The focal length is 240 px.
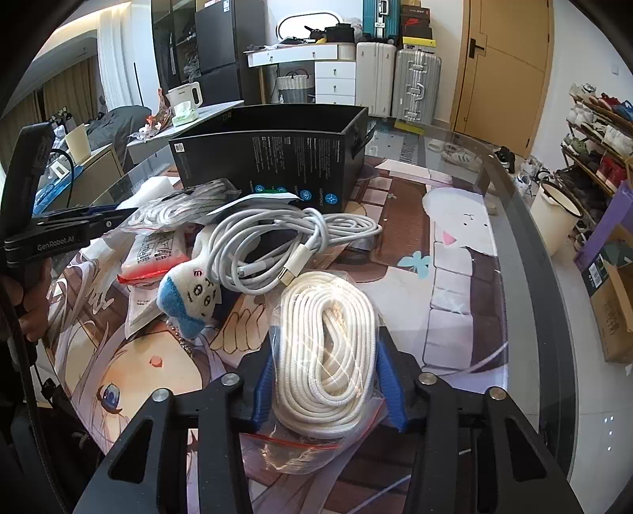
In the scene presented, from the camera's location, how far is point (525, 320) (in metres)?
0.136

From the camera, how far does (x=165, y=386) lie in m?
0.108

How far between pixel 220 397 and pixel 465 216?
24.5cm

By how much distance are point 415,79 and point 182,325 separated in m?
2.014

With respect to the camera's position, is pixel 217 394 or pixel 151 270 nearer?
pixel 217 394

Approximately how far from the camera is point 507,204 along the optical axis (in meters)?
0.240

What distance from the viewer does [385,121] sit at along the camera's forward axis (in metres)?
0.476

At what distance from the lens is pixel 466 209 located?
0.715 feet

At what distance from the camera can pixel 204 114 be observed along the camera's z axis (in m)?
0.994

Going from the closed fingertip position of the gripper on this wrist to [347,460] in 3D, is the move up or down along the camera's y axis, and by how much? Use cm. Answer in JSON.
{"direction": "down", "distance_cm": 5.2}

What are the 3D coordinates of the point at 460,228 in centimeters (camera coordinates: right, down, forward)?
(12.1, -4.2, 19.7)

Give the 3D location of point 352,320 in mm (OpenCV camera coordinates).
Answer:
(11, 22, 114)

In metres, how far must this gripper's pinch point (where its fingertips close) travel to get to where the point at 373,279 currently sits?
0.053

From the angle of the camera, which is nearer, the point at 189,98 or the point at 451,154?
the point at 451,154

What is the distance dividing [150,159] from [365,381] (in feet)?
1.830

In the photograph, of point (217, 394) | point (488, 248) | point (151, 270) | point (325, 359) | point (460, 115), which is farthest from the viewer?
point (460, 115)

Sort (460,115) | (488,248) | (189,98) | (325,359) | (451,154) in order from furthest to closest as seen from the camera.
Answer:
1. (460,115)
2. (189,98)
3. (451,154)
4. (488,248)
5. (325,359)

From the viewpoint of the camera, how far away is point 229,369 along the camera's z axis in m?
0.119

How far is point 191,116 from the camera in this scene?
883mm

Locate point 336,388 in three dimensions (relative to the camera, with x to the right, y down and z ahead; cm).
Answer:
(0.3, 4.9, 9.5)

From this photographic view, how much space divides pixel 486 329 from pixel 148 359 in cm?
22.0

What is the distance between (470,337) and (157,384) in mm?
194

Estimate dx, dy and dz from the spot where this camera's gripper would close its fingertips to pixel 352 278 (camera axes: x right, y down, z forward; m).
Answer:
(0.015, -0.033, 0.030)

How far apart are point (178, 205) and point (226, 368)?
11.0cm

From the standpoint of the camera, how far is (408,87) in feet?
4.434

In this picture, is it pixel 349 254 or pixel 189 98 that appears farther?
pixel 189 98

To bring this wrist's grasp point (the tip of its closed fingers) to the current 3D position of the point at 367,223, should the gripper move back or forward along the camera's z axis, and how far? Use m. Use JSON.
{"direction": "forward", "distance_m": 0.028}
